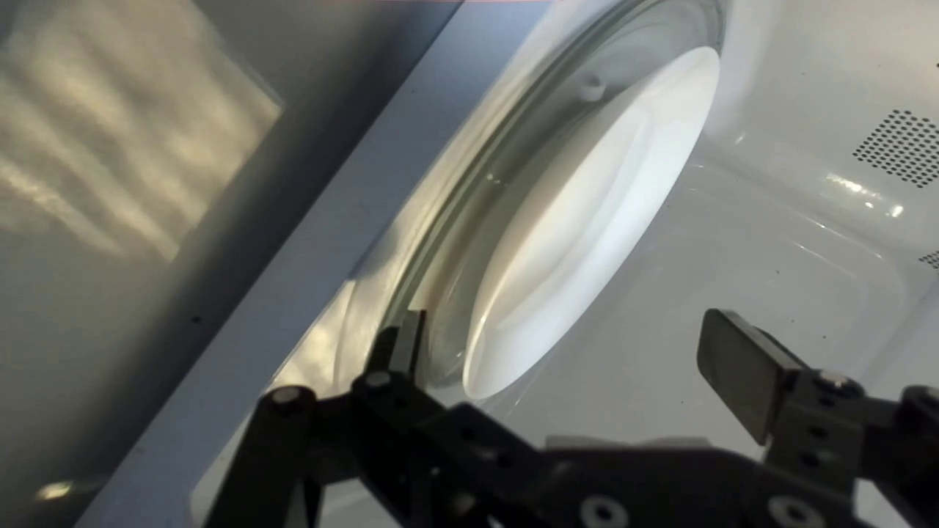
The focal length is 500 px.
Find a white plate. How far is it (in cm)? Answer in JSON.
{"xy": [588, 210], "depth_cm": 27.5}
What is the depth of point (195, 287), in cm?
16.2
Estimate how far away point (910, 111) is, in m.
0.24
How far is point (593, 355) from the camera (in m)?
0.39
